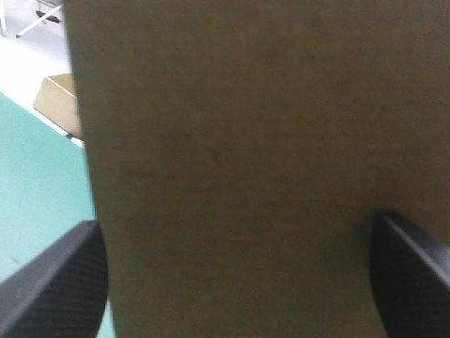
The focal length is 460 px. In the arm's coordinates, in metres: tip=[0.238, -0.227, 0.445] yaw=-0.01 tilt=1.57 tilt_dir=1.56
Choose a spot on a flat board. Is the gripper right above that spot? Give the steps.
Flat board: pixel (285, 132)
Going straight down, the gripper lands at: (240, 249)
Offset right in the image ≈ -0.007 m (measured in the arm's xy plane; from this camera angle, the point appears right of the landing spot)
Offset up in the image ≈ 0.003 m
Image right, in the arm's axes = (cos(yaw), sin(yaw)) = (cos(-0.01), sin(-0.01)) = (1.000, -0.010)
Image up, in the arm's axes = (-sin(yaw), cos(yaw)) = (0.010, 1.000)
Move = offset right × image right + offset up × image up = -0.007 × (1.000, -0.010) + 0.003 × (0.010, 1.000) = (-0.007, 0.003) m
New position = tip + move = (0.238, -0.227) + (-0.007, 0.003) = (0.231, -0.224) m
Distance to move = √((-0.007)² + 0.003²) = 0.008 m
Lined up (within 0.02 m)? 0.008 < 0.02, so yes
